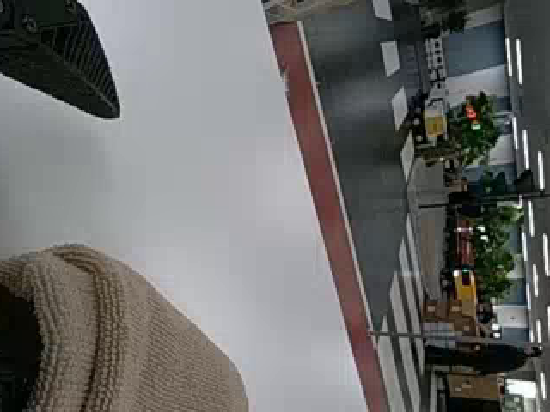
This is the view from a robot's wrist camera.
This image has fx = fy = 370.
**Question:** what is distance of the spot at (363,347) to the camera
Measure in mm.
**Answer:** 3450 mm

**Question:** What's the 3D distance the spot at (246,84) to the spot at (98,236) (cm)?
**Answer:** 24.0 cm

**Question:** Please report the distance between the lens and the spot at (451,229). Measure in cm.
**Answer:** 918.1 cm

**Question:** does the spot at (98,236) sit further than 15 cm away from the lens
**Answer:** yep

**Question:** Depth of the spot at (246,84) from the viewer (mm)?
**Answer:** 392 mm

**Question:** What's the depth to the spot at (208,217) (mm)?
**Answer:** 313 mm

